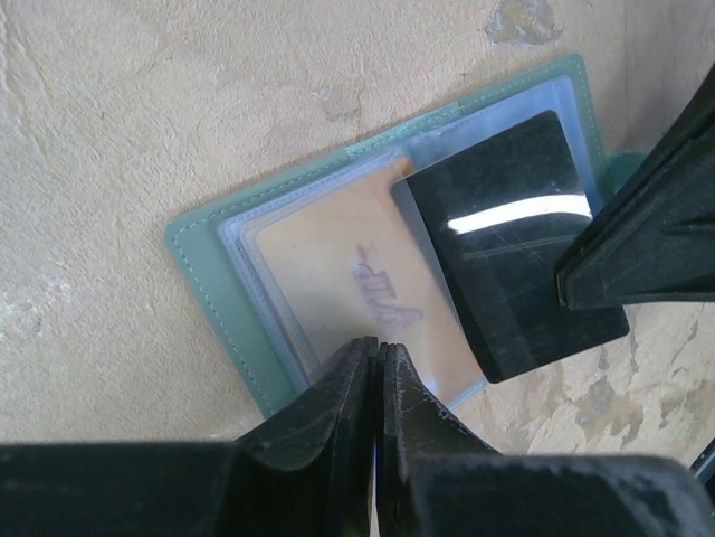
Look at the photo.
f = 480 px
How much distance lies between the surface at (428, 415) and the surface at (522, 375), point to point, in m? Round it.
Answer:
0.12 m
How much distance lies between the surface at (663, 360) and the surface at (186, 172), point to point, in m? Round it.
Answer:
0.23 m
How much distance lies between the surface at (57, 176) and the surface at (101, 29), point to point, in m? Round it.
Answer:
0.04 m
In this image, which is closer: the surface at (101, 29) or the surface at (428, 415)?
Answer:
The surface at (428, 415)
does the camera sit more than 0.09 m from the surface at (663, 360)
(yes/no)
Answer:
Yes
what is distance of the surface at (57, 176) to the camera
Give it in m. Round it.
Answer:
0.13 m
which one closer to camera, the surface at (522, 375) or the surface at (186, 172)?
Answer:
The surface at (186, 172)
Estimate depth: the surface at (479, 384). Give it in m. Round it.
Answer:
0.19 m
